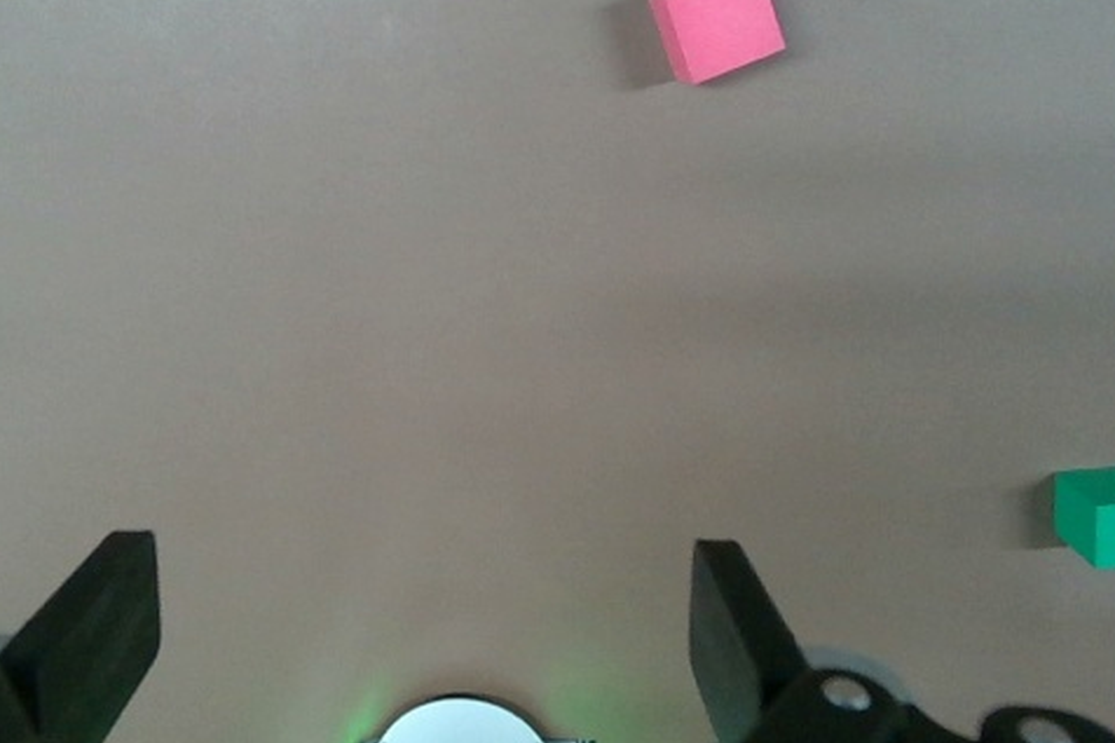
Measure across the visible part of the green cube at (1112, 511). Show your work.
Physical size ≈ 7.2 cm
Opposite edges: (1112, 467), (1112, 568)
Size in pixels = 568 - 467 = 101 px
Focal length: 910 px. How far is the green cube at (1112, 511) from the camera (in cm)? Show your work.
Depth = focal length · physical size / size in pixels = 910 · 7.2 / 101 = 64.9 cm
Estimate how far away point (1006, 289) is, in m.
0.64
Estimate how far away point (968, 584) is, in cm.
68.9
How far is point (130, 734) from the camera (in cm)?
74.7
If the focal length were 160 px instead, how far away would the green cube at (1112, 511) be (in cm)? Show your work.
Depth = focal length · physical size / size in pixels = 160 · 7.2 / 101 = 11.4 cm
